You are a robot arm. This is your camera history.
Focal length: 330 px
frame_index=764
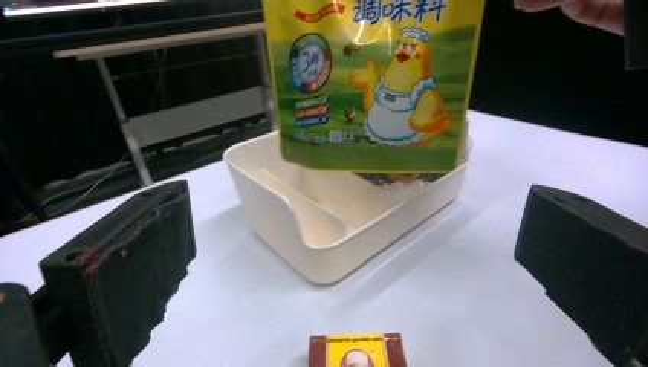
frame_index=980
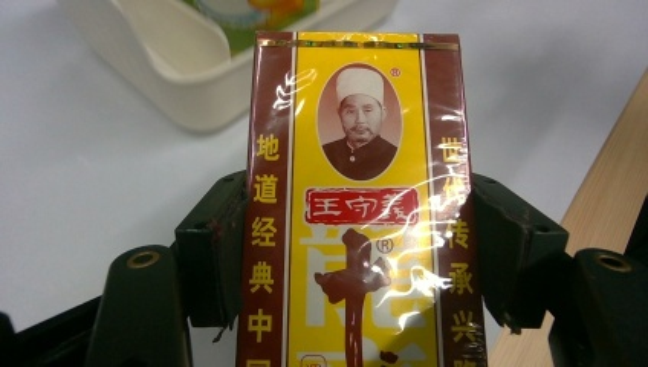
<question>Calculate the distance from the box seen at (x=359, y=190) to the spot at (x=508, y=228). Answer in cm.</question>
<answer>~3.1 cm</answer>
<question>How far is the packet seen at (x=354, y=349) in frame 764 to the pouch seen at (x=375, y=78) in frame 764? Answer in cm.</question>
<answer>~18.4 cm</answer>
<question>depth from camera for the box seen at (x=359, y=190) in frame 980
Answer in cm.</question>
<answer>~7.7 cm</answer>
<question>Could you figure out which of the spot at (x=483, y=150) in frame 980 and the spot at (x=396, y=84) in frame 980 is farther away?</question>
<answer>The spot at (x=483, y=150) in frame 980</answer>
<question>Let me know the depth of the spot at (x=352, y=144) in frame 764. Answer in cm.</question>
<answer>~26.9 cm</answer>
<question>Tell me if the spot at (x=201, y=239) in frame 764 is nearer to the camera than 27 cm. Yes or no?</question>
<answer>No</answer>
